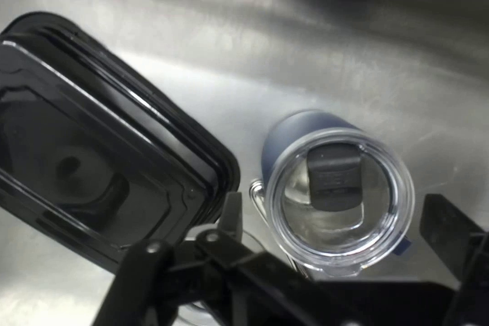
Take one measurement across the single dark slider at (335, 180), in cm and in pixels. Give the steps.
True size ≈ 4.3 cm
Edge pixels: (333, 143), (338, 211)
Apparent size = √((338 - 333)² + (211 - 143)²) = 68 px
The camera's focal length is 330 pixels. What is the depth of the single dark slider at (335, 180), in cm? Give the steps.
Distance from the camera = focal length × true size / apparent size = 330 × 4.3 / 68 = 20.9 cm
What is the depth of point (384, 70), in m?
0.281
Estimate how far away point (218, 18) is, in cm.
26.3
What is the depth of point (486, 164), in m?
0.307
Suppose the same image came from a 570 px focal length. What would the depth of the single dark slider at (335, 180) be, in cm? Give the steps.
Distance from the camera = focal length × true size / apparent size = 570 × 4.3 / 68 = 36.0 cm
